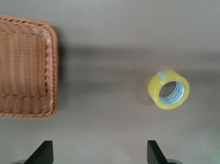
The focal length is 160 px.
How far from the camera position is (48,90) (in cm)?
44.3

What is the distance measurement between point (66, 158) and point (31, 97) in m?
0.263

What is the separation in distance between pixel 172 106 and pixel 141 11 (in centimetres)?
27.9

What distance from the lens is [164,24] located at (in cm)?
42.2

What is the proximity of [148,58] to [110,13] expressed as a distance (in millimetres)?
160

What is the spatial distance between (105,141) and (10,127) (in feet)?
1.002

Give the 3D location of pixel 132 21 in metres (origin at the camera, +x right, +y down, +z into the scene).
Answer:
(0.059, -0.157, 0.410)

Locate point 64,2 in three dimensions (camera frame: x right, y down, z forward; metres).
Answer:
(-0.107, -0.188, 0.375)

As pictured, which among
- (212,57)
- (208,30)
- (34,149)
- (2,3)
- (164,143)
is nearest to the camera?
(2,3)

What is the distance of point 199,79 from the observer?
1.641 feet

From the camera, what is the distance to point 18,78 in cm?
42.6

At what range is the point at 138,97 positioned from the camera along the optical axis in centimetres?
49.9

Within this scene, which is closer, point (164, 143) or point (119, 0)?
point (119, 0)

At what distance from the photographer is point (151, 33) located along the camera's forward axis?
428mm

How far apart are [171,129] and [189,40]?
31.3cm

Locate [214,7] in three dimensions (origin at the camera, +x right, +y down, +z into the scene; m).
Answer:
(0.278, -0.199, 0.421)

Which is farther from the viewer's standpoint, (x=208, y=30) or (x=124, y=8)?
(x=208, y=30)

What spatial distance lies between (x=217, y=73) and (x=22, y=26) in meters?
0.557

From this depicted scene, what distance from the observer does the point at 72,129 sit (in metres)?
0.513

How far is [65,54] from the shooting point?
0.420m

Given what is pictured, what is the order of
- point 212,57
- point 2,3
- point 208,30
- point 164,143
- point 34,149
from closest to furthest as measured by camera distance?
point 2,3 < point 208,30 < point 212,57 < point 34,149 < point 164,143

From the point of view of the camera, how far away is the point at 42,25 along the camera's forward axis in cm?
33.5

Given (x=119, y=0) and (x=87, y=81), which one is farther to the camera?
(x=87, y=81)
